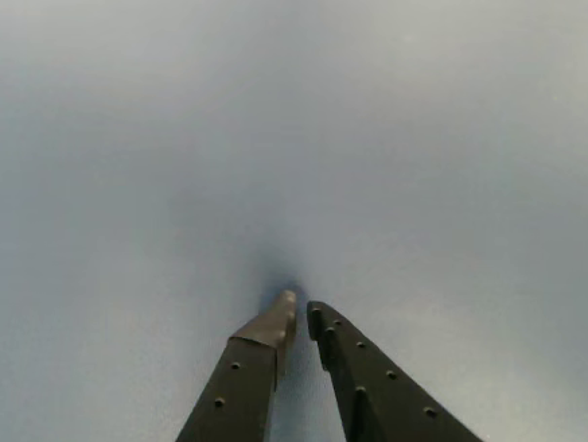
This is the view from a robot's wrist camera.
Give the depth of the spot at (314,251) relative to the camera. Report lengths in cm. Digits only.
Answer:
12.7
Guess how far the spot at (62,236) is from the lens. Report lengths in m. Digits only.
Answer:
0.115
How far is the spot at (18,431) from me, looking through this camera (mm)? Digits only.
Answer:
119
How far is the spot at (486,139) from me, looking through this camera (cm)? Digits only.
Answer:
13.1
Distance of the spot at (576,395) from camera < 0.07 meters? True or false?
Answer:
False
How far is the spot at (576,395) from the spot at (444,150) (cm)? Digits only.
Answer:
10.7
